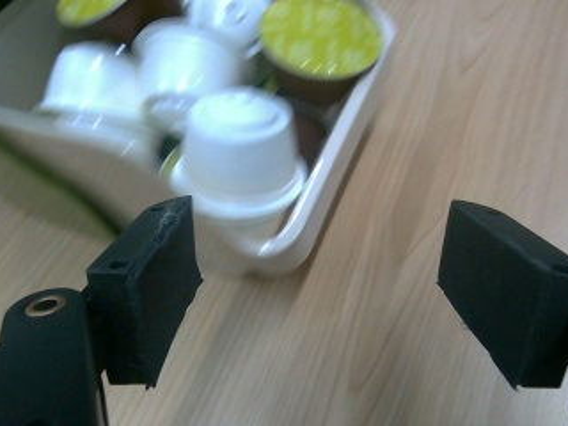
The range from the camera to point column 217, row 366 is 18 centimeters.
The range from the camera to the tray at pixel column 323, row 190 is 14 centimeters.
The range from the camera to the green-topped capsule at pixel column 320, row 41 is 16 centimeters.
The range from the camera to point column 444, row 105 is 21 centimeters.
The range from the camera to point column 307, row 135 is 16 centimeters.
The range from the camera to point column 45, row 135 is 12 centimeters.
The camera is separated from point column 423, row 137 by 21 centimeters.
